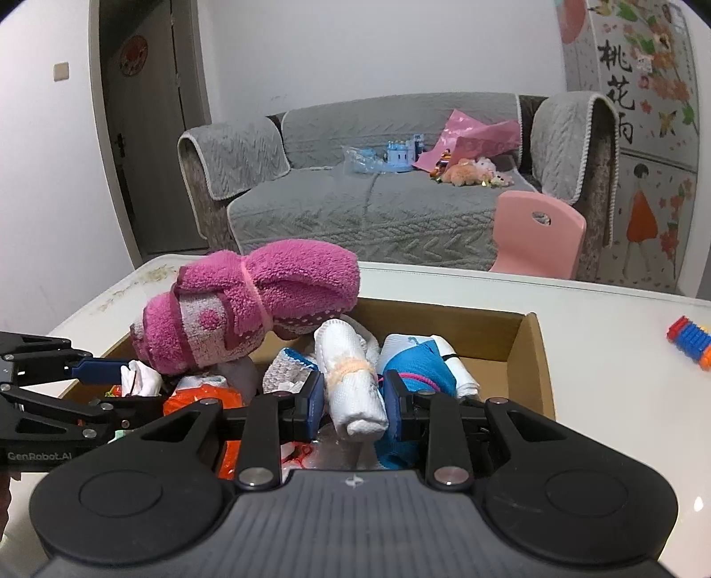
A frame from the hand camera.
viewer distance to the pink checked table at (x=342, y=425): No pink checked table visible
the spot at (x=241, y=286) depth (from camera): 184 mm
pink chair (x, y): (x=538, y=235)
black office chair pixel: Not in frame
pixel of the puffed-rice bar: Not in the image
